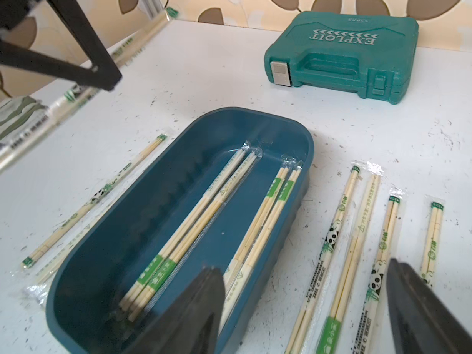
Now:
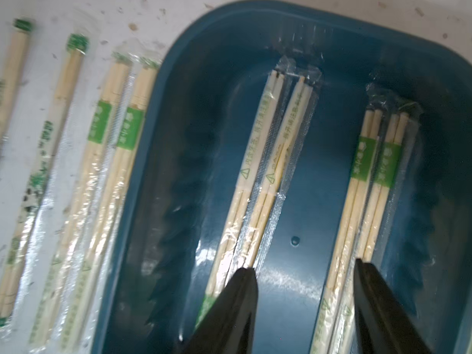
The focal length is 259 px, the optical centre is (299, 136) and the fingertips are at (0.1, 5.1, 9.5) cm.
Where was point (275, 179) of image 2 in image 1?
[224, 193]
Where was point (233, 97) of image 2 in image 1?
[218, 157]
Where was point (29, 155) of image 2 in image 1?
[111, 176]
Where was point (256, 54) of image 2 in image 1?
[233, 138]
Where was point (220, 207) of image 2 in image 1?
[189, 206]
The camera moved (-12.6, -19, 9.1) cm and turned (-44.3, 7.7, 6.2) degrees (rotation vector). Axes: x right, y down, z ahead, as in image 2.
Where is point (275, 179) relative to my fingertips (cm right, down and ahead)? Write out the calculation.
Same point in image 1: (224, 193)
Lens distortion: small
With the camera's turn undone = (224, 193) rotated by (44.3, -7.7, -6.2) degrees = (165, -15)
Shift in y = -15 − 179 = -194 px
Pixels from centre = -15 − 136 = -151 px
Depth = (focal length × move down − pixels from centre × move ahead) ÷ shift = (259 × (-19) − (-151) × 9.1) ÷ (-194) = (-4921 − (-1374.1)) ÷ (-194) = -3546.9 ÷ (-194) = 18.3 cm
Right of the camera ≈ -1.7 cm
Down from the camera ≈ 2.8 cm
Offset = (right, down, depth) − fingertips = (-1.7, 2.8, 18.3) − (0.1, 5.1, 9.5) = (-1.8, -2.3, 8.8) cm
Would closing now pinch that exact spot? no
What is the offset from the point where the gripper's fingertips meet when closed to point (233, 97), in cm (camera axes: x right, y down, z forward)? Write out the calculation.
Same point in image 1: (218, 157)
Lens distortion: small
With the camera's turn undone = (218, 157) rotated by (44.3, -7.7, -6.2) degrees = (136, -69)
Shift in y = -69 − 97 = -166 px
Pixels from centre = -69 − 136 = -205 px
Depth = (focal length × move down − pixels from centre × move ahead) ÷ shift = (259 × (-19) − (-205) × 9.1) ÷ (-166) = (-4921 − (-1865.5)) ÷ (-166) = -3055.5 ÷ (-166) = 18.4 cm
Right of the camera ≈ -4.7 cm
Down from the camera ≈ -2.6 cm
Offset = (right, down, depth) − fingertips = (-4.7, -2.6, 18.4) − (0.1, 5.1, 9.5) = (-4.8, -7.7, 8.9) cm
Would closing now pinch that exact spot? no
